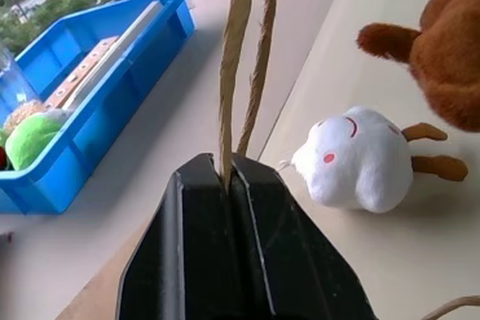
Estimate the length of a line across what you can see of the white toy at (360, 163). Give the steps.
Physical size ≈ 9.0 cm
Opposite edges: (308, 186), (440, 129)
Apparent size = sqrt((440 - 308)^2 + (186 - 129)^2) = 144 px
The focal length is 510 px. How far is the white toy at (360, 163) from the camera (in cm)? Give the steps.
Distance = focal length * physical size / apparent size = 510 * 9.0 / 144 = 31.9 cm
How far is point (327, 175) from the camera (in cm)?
29.8
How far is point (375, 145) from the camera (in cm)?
29.3
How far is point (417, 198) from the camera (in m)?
0.30
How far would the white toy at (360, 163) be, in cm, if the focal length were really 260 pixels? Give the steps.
Distance = focal length * physical size / apparent size = 260 * 9.0 / 144 = 16.2 cm
